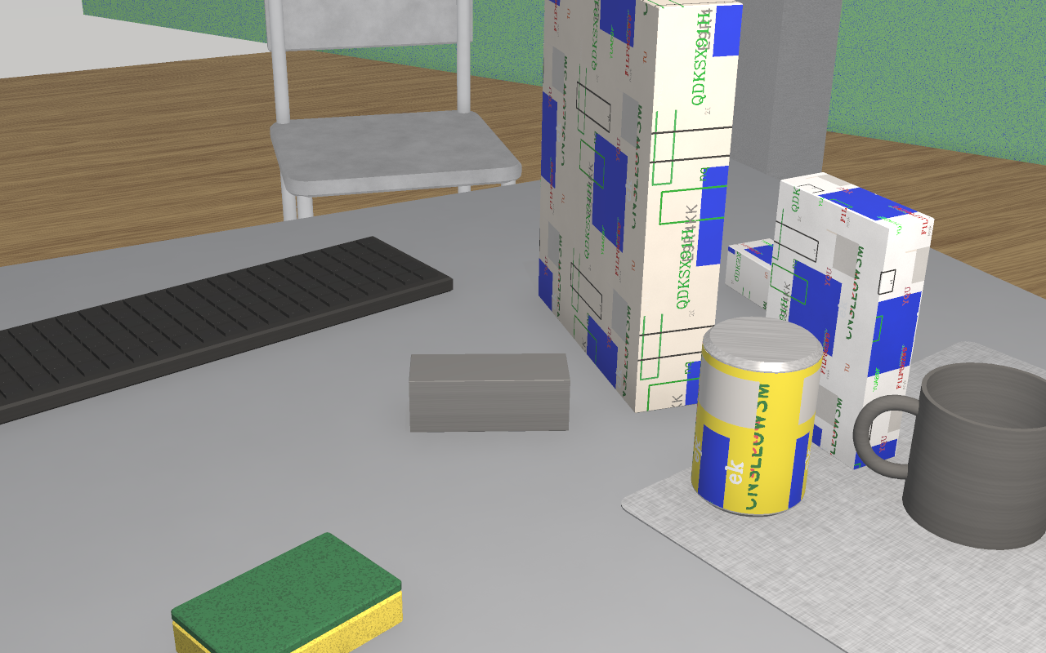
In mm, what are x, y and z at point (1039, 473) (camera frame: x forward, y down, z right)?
(741, 87, 307)

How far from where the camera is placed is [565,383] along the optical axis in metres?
0.870

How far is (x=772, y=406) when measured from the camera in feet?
2.461

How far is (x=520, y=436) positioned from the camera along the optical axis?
0.879 meters

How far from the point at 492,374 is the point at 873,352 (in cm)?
25.9

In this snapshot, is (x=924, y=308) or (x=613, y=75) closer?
(x=613, y=75)

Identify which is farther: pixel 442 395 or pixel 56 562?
pixel 442 395

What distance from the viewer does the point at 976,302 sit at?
3.619 feet

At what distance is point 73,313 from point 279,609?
1.506 feet

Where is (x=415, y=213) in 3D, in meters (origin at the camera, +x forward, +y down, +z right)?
(1.290, -0.117, -0.111)

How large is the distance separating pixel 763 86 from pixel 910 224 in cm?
229.5

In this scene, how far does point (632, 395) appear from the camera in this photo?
0.912 metres

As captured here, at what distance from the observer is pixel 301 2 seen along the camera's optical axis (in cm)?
246.9

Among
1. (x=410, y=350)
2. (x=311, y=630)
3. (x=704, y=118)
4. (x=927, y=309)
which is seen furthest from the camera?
(x=927, y=309)

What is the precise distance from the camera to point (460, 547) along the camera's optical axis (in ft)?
2.485

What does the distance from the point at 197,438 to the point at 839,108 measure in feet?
11.852

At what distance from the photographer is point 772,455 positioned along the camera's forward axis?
766 mm

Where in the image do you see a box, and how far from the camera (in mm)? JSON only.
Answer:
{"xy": [636, 184], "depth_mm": 855}
